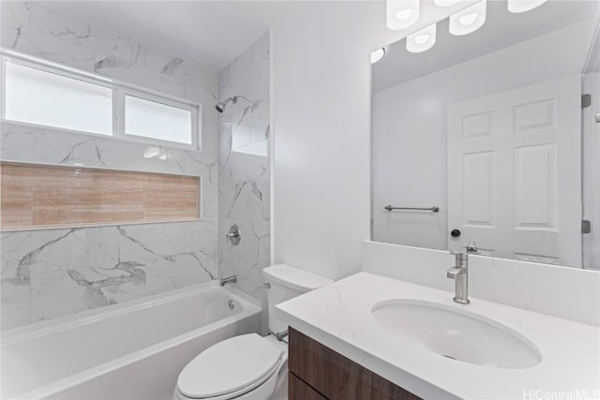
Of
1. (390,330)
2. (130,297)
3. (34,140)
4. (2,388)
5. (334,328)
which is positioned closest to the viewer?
(334,328)

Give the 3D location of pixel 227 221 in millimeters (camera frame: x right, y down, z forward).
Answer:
(-671, 199, 2293)

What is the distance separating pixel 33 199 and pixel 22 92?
0.70 m

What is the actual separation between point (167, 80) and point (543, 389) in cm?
269

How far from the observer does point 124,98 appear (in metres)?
1.98

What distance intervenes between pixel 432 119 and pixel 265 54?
139cm

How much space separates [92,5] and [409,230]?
93.1 inches

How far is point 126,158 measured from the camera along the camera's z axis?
192 cm

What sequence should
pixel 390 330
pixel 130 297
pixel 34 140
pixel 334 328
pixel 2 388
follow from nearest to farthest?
pixel 334 328 < pixel 390 330 < pixel 2 388 < pixel 34 140 < pixel 130 297

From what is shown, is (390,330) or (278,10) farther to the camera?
(278,10)

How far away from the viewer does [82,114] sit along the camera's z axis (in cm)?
180

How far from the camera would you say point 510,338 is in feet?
2.20

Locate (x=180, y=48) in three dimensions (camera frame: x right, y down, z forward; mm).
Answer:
(-993, -1261, 2062)

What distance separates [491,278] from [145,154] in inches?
91.2

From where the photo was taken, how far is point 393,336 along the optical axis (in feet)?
2.03

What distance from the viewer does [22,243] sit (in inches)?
61.1

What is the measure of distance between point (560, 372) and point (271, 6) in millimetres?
2065

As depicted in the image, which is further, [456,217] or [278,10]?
[278,10]

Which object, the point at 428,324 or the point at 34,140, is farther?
the point at 34,140

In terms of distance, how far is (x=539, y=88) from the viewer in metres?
0.79

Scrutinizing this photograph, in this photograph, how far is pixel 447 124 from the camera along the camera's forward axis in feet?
3.29

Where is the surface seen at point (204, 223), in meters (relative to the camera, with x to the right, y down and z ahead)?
(-0.90, 0.22, 2.36)

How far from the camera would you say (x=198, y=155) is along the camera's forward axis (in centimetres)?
231
